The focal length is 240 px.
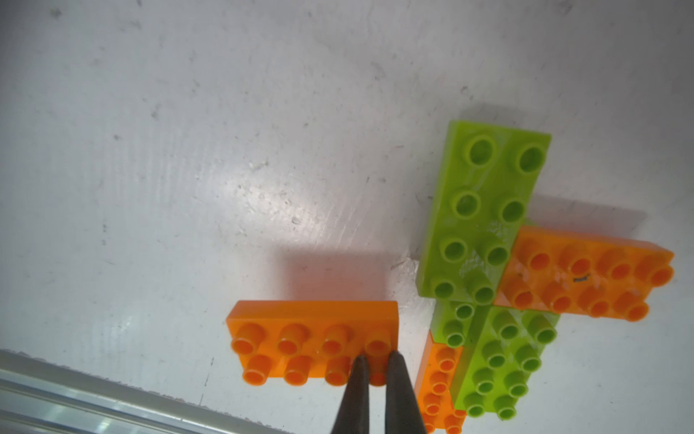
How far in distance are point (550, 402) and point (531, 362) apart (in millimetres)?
77

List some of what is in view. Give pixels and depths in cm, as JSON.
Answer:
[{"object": "orange brick", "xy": [311, 346], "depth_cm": 9.5}, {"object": "white table", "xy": [188, 150], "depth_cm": 9.8}]

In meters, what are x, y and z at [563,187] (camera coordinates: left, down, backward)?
(-0.094, -0.014, -0.106)

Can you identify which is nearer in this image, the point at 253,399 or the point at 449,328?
the point at 449,328

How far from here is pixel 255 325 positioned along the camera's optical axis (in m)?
0.092

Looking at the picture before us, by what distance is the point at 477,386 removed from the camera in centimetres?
11.4

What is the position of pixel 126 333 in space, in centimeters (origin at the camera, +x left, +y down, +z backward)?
(12.0, 5.6, -13.0)

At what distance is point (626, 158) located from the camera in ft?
0.336

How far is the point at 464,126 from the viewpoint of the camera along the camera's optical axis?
82 millimetres

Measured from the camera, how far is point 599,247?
97mm

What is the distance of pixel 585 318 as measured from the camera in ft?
0.436

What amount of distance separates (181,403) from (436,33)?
0.735ft

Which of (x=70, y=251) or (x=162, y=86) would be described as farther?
(x=70, y=251)

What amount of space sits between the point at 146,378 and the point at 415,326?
0.159 m

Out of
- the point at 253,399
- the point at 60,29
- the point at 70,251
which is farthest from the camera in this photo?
the point at 253,399

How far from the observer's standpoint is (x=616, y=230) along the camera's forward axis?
0.114 metres

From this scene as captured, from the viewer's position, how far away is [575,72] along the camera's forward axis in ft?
0.297
